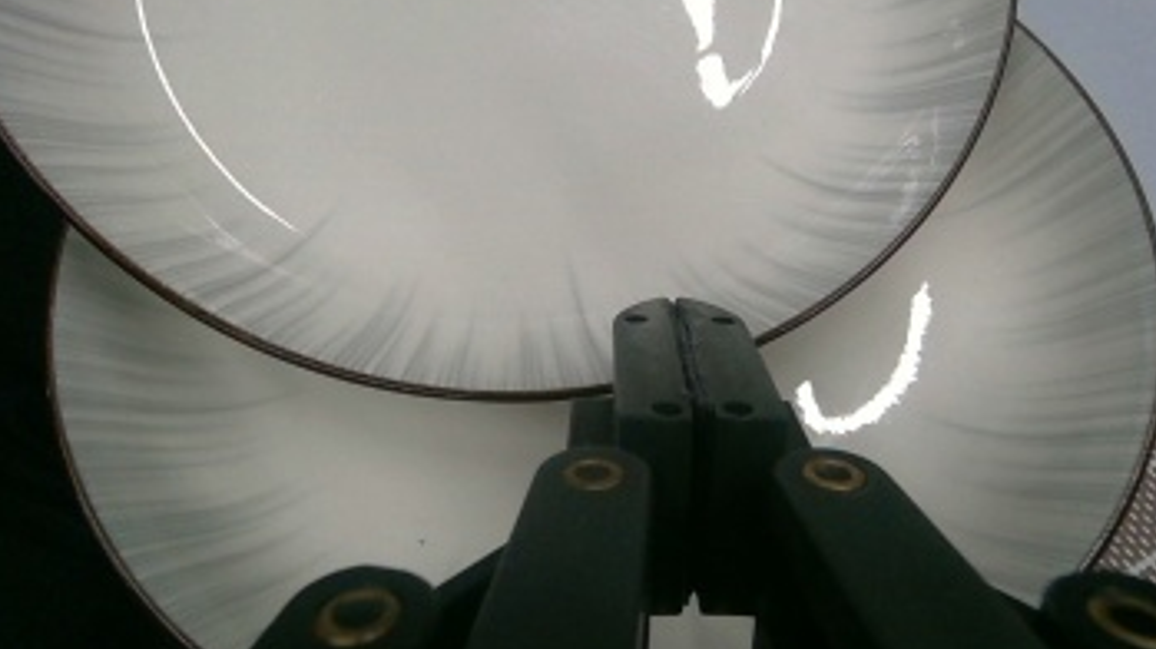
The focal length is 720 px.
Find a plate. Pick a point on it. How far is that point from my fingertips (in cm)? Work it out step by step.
Where the fingertips would meet: at (671, 399), depth ≈ 11.2 cm
Plate: at (412, 153), depth ≈ 15.5 cm
Forward = object depth - fingertip depth = 15.5 - 11.2 = 4.3 cm
Right of the fingertips ≈ -5.2 cm
Down from the fingertips ≈ -5.0 cm
Distance = sqrt(forward^2 + right^2 + down^2) = sqrt(4.3^2 + (-5.2)^2 + (-5.0)^2) = 8.4 cm
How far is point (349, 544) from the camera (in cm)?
12.2
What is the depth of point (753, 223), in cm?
14.8
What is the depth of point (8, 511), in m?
0.200
